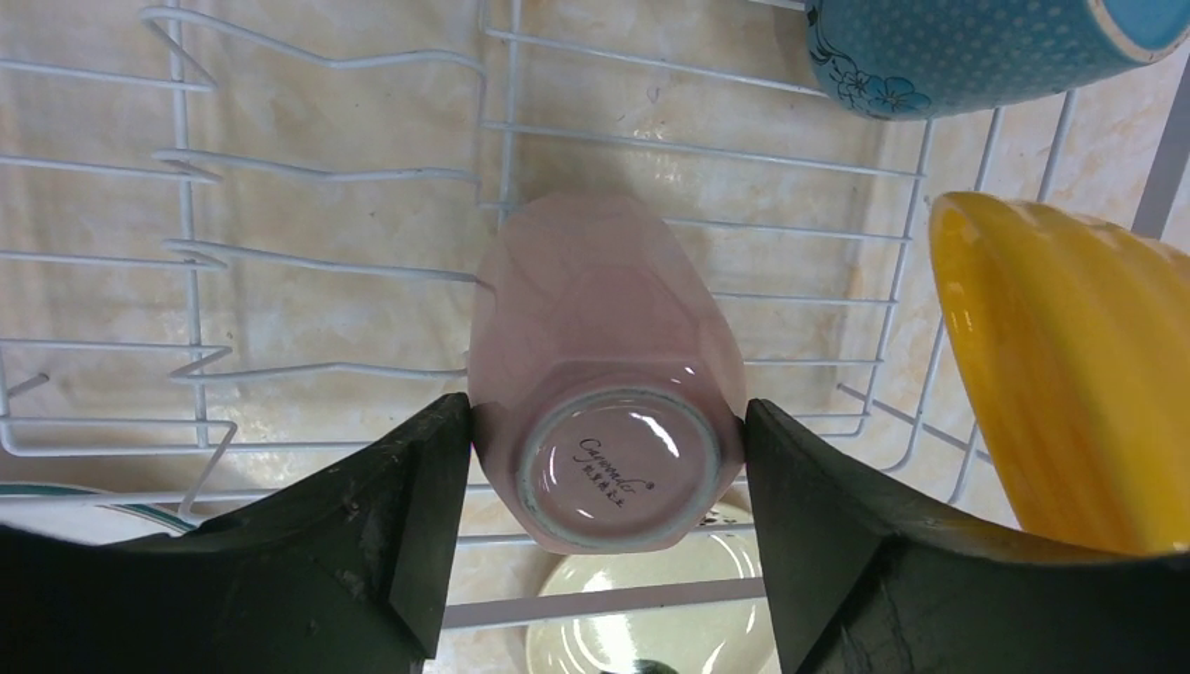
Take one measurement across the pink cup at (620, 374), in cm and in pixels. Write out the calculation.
Physical size ≈ 6.5 cm
Opposite edges: (469, 374), (743, 374)
Size in the image = 743 - 469 = 274 px
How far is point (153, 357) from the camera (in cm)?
24.0
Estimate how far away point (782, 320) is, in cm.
30.9
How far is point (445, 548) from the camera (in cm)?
12.3
